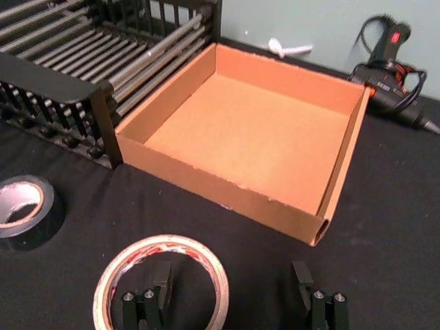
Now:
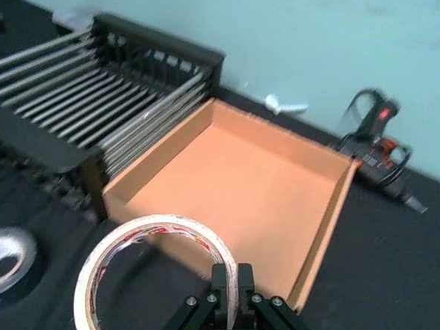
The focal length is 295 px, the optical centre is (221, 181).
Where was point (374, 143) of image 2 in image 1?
[387, 68]
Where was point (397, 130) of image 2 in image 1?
[409, 57]
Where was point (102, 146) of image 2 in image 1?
[110, 81]
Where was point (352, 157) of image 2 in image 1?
[365, 85]
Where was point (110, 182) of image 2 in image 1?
[121, 122]
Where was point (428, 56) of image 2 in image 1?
out of view
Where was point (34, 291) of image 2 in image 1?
[58, 233]
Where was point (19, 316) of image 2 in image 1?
[47, 256]
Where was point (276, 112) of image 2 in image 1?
[281, 55]
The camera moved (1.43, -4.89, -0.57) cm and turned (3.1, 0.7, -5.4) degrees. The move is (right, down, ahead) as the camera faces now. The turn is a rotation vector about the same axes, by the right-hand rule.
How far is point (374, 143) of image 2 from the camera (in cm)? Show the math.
In image 1: (387, 68)
Lens distortion: small
Corrected for the turn = (387, 68) rotated by (-3.1, -0.7, 5.4) degrees = (388, 102)
Disparity in y = 102 - 143 = -41 px
Pixels from centre = 102 - 181 = -79 px
Depth = (focal length · move down - pixels from centre · move ahead) / disparity = (295 · (-4.89) - (-79) · (-0.57)) / (-41) = (-1442.55 - 45.03) / (-41) = -1487.58 / (-41) = 36.3 cm
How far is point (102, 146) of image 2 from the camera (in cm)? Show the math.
In image 1: (110, 81)
Lens distortion: small
Corrected for the turn = (110, 81) rotated by (-3.1, -0.7, 5.4) degrees = (117, 88)
Disparity in y = 88 - 146 = -58 px
Pixels from centre = 88 - 181 = -93 px
Depth = (focal length · move down - pixels from centre · move ahead) / disparity = (295 · (-4.89) - (-93) · (-0.57)) / (-58) = (-1442.55 - 53.01) / (-58) = -1495.56 / (-58) = 25.8 cm
